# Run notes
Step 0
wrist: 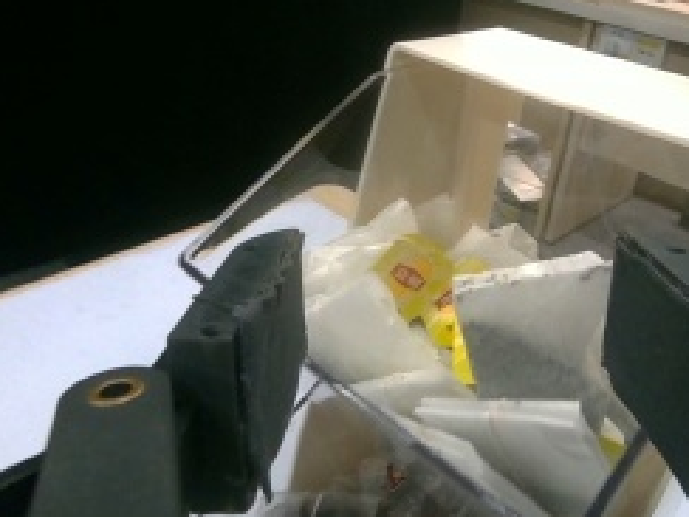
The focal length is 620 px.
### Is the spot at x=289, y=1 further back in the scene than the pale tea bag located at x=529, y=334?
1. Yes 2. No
1

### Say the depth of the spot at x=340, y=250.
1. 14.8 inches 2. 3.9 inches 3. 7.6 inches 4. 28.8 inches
3

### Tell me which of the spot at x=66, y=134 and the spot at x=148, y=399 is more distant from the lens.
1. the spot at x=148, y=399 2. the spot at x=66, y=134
2

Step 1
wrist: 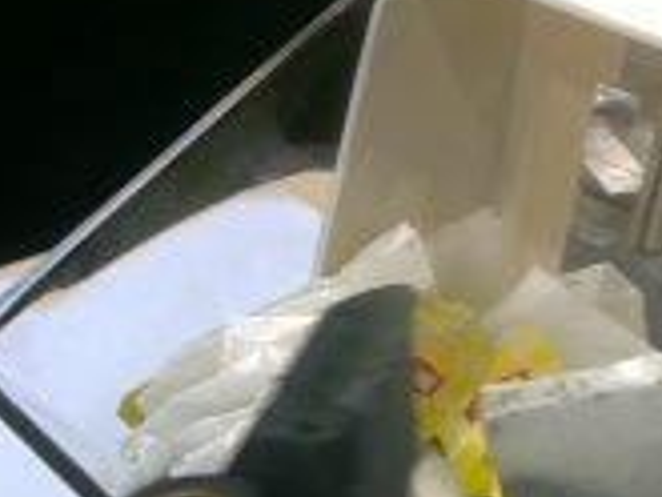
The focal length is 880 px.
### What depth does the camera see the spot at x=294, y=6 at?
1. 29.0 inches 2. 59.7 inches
2

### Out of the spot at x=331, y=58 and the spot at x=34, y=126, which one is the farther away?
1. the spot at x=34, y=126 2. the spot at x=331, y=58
1

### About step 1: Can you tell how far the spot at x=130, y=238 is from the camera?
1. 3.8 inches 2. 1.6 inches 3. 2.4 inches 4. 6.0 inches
4

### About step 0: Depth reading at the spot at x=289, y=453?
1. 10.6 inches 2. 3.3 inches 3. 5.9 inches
1

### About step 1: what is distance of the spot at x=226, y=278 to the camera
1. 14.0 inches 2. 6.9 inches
2

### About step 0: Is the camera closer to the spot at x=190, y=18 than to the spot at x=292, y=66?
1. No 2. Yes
2

